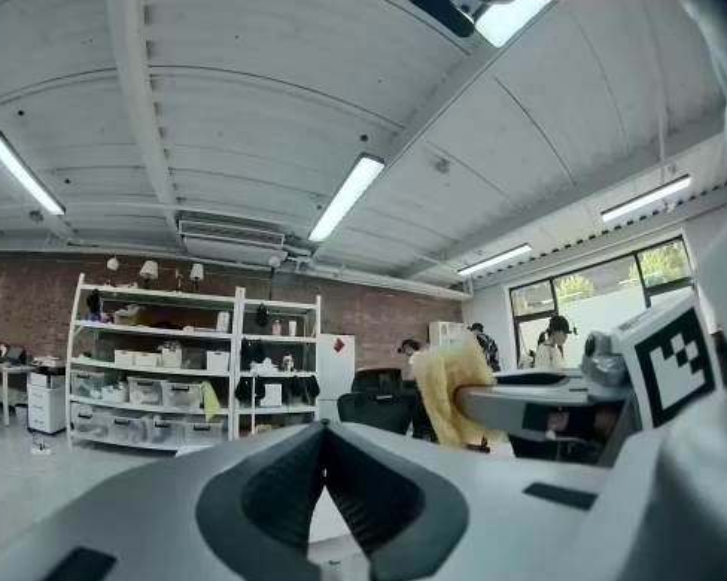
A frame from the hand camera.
What depth does the camera see the spot at pixel column 517, row 216 at?
a. 2.5m
b. 1.3m
Answer: a.
Can you tell how far the spot at pixel column 161, row 285 is from the camera?
a. 2.2m
b. 1.3m
Answer: a.
How far is the spot at pixel column 268, row 207 from me, looking through this camera?
a. 2.3m
b. 4.9m
c. 21.1m
d. 10.1m
Answer: a.
Tell me whether the spot at pixel column 228, row 179 is closer to the camera than the spot at pixel column 294, row 109.
a. No
b. Yes
Answer: a.
distance from camera to the spot at pixel column 300, row 209?
a. 2.4m
b. 4.5m
Answer: a.
Find the distance between the spot at pixel column 164, row 166 and the camera.
a. 2.5m
b. 1.4m
Answer: b.
